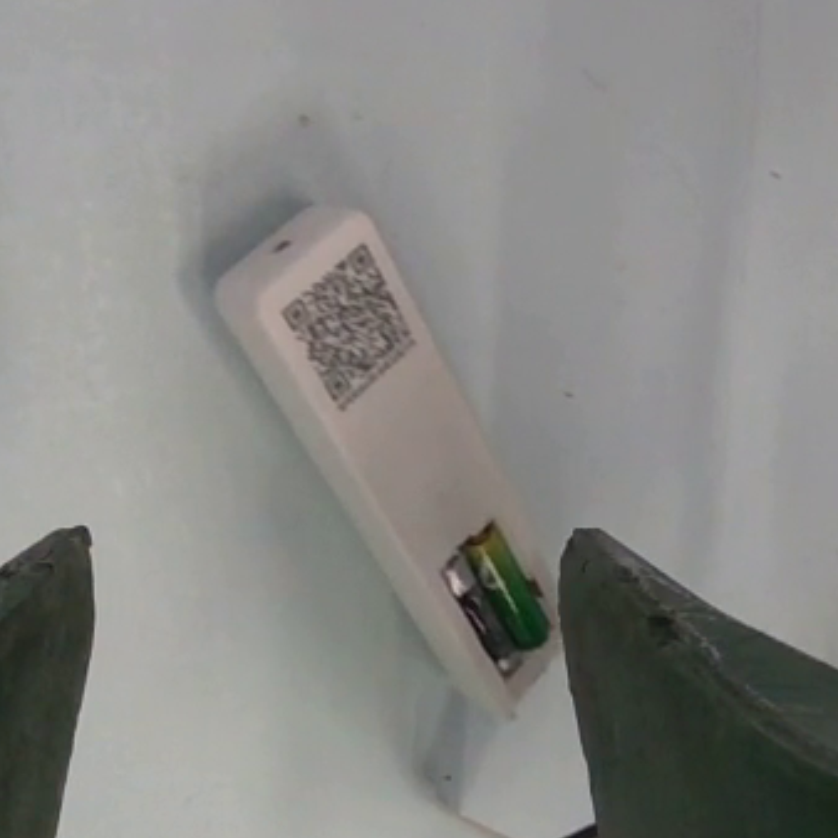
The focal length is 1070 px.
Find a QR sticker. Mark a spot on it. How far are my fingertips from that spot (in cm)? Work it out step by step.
Where the fingertips would meet: pixel (329, 562), depth ≈ 14.9 cm
QR sticker: pixel (343, 318), depth ≈ 23.4 cm
Forward = object depth − fingertip depth = 23.4 − 14.9 = 8.5 cm
Right of the fingertips ≈ 0.2 cm
Down from the fingertips ≈ -4.2 cm
Total distance = √(forward² + right² + down²) = √(8.5² + 0.2² + (-4.2)²) = 9.5 cm
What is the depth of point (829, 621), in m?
0.418
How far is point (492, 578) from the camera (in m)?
0.280
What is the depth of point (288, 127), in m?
0.238
